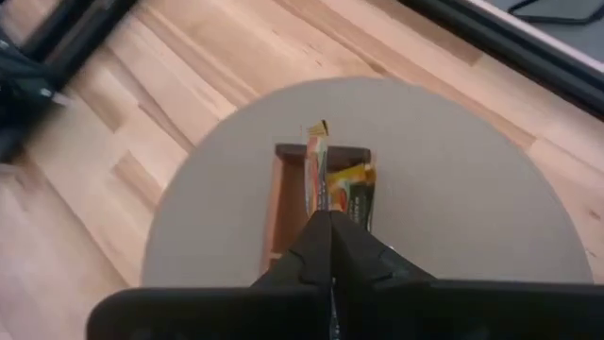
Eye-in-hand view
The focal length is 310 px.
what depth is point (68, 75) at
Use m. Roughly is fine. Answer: Depth: 0.36 m.
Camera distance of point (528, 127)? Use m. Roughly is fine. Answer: It's 0.25 m away.
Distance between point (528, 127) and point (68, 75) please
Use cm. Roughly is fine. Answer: They're about 49 cm apart.
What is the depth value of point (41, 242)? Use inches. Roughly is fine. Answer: Roughly 13 in.
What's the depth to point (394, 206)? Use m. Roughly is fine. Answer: That's 0.26 m.
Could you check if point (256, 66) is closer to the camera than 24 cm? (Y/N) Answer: N
